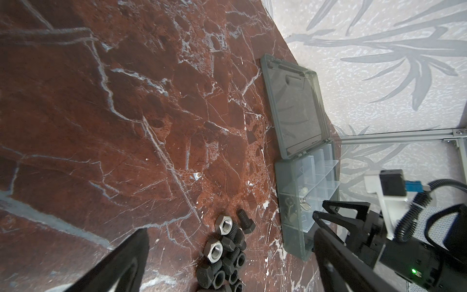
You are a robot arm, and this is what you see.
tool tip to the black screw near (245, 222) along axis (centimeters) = 12.2
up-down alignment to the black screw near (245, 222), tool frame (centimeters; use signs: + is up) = -13.3
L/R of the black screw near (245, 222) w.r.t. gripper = right
